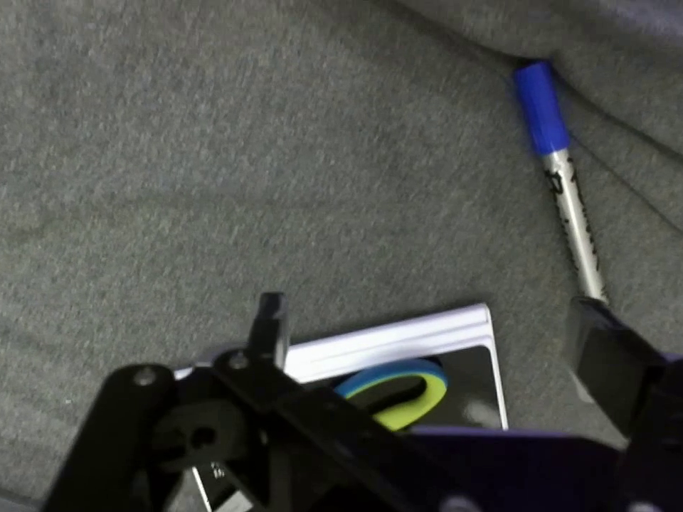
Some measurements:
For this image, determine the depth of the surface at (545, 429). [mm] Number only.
339

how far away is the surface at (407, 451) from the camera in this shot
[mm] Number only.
80

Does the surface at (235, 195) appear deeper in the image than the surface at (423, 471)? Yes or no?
yes

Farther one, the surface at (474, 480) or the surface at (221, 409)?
surface at (221, 409)

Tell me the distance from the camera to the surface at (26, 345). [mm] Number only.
323

